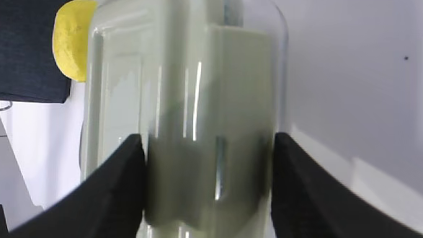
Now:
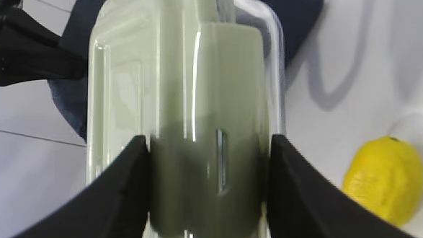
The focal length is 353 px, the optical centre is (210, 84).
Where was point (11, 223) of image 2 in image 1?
out of view
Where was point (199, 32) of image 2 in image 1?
moved
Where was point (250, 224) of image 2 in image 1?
moved
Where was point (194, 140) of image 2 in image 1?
moved
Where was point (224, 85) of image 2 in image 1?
moved
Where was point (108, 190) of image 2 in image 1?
on the gripper
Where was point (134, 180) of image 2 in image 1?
on the gripper
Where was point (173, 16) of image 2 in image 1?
moved
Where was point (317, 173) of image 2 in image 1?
on the gripper
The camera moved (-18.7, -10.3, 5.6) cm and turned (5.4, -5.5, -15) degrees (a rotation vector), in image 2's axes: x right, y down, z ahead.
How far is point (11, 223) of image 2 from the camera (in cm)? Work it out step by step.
Match in image 1: out of view, so can't triangulate
Estimated depth ≈ 105.0 cm
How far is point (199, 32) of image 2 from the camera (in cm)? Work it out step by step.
Match in image 1: it moved, so can't triangulate
Estimated depth ≈ 9.7 cm
